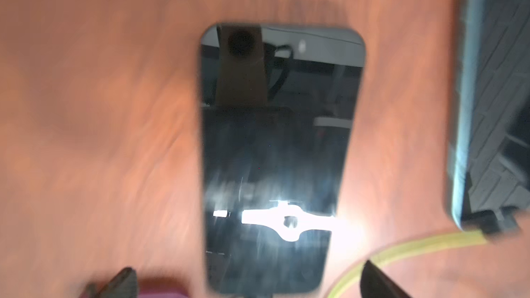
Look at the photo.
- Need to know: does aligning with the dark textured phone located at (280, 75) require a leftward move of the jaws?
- Nope
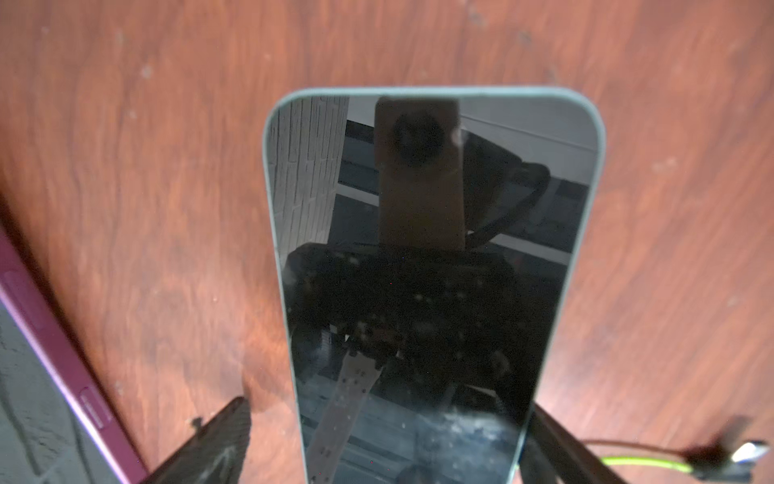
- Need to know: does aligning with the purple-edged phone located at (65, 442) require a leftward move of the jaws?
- Yep
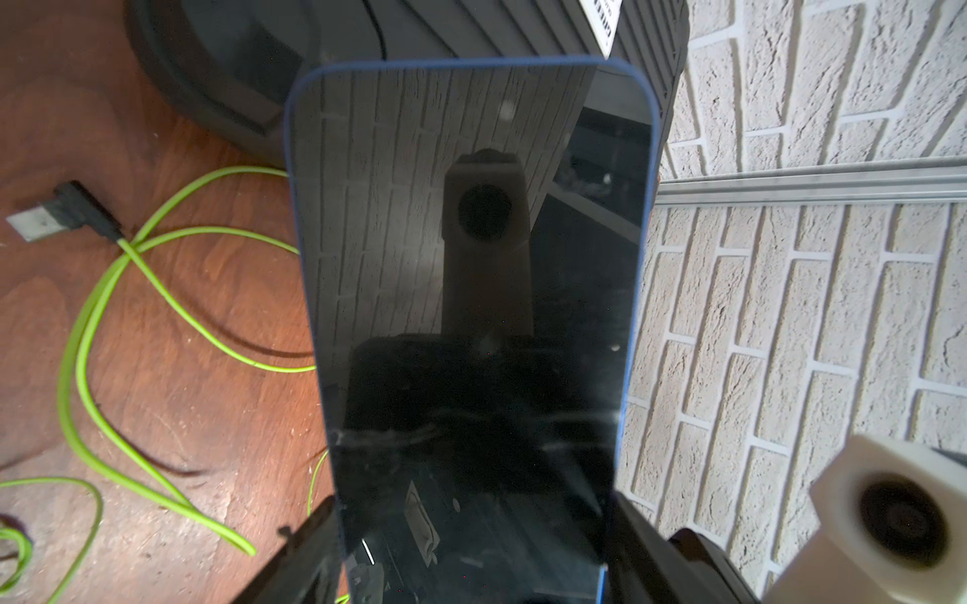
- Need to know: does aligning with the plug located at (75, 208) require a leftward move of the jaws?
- Yep
